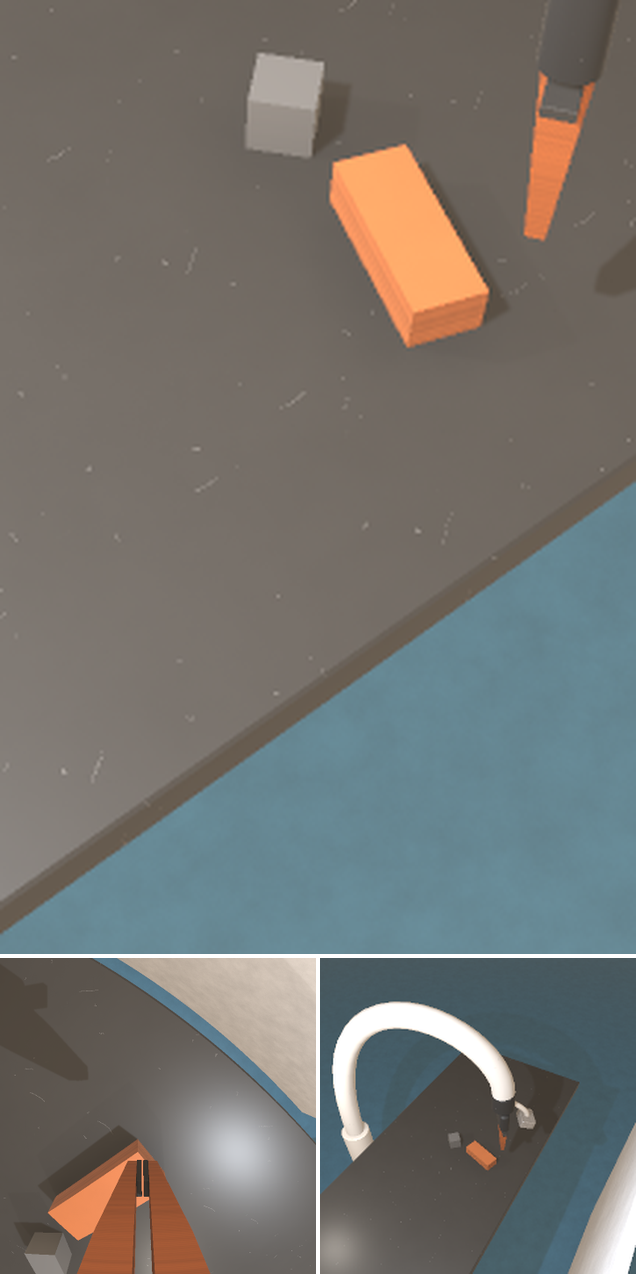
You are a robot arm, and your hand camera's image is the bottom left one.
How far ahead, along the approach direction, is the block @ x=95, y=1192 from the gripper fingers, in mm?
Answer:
In the gripper's forward direction, the gap from the tips to the block @ x=95, y=1192 measures 51 mm.
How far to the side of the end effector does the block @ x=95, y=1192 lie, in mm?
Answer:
To line the gripper up with the block @ x=95, y=1192, it needs to move 38 mm to the left.
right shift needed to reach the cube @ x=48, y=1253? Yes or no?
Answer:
No
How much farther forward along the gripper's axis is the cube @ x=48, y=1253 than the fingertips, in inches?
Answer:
To be level with the cube @ x=48, y=1253, the gripper must still advance 1.7 in.
